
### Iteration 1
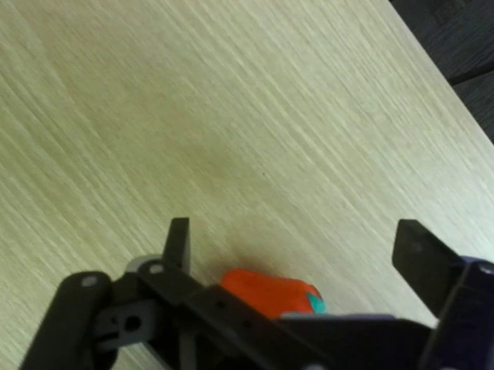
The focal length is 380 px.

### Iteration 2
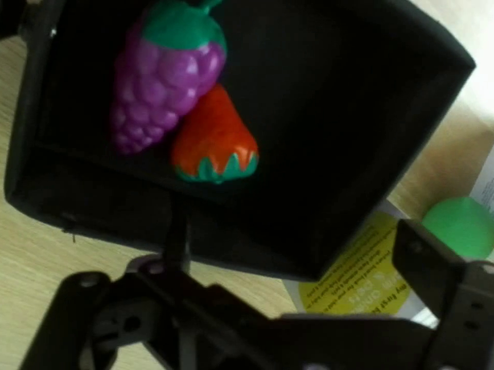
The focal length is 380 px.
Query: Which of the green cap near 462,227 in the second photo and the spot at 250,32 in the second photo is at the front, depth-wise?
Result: the spot at 250,32 in the second photo
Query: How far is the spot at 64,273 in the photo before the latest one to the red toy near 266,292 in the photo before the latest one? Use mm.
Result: roughly 105 millimetres
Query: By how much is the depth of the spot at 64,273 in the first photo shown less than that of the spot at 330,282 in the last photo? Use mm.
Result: 55 millimetres
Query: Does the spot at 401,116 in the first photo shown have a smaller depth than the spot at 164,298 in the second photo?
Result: no
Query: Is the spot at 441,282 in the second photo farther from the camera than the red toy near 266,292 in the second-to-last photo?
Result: no
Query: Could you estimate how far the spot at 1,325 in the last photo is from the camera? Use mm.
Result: roughly 250 millimetres
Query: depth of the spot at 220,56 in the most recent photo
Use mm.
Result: roughly 171 millimetres
